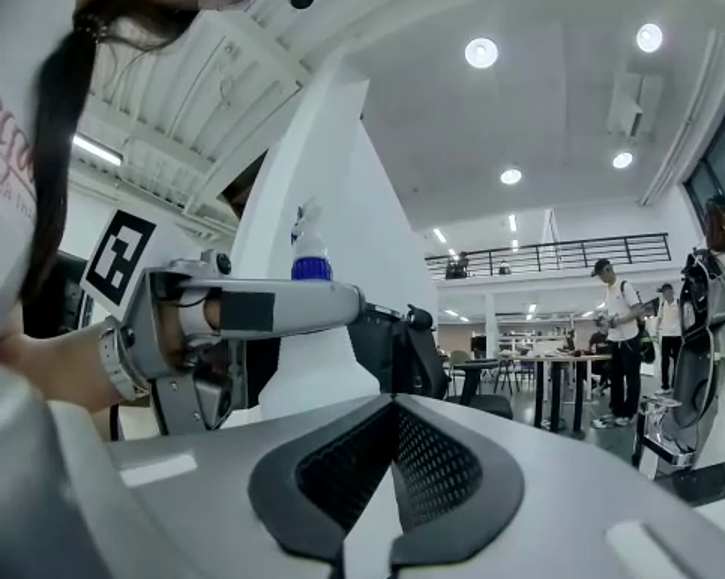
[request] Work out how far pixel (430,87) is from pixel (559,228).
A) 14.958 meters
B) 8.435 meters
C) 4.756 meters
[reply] C
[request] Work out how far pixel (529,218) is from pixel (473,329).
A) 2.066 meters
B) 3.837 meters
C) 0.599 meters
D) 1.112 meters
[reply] B
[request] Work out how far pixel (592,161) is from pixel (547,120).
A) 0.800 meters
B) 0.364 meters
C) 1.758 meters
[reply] C
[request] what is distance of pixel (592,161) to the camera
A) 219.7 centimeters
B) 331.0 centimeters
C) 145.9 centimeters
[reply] B
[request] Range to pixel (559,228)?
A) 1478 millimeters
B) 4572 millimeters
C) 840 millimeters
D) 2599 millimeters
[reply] B
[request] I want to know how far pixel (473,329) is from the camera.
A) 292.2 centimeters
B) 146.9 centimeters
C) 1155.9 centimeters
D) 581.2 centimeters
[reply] D
